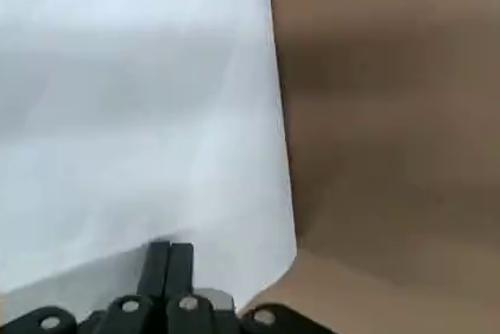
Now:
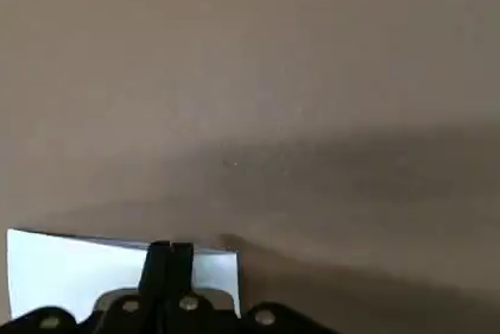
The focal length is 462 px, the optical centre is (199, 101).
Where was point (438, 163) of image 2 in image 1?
out of view
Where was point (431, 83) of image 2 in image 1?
out of view
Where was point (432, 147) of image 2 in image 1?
out of view
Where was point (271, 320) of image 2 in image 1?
on the gripper
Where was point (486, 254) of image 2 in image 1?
out of view
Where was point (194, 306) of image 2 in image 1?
on the gripper
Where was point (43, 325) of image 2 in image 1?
on the gripper
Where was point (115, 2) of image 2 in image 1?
out of view
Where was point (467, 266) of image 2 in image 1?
out of view
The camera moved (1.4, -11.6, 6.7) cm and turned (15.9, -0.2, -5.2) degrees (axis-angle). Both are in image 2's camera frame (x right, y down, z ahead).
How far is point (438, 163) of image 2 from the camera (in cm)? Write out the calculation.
Same point in image 1: out of view, so can't triangulate
Estimated depth ≈ 12.5 cm
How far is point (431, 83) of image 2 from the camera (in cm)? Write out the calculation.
Same point in image 1: out of view, so can't triangulate
Estimated depth ≈ 12.7 cm
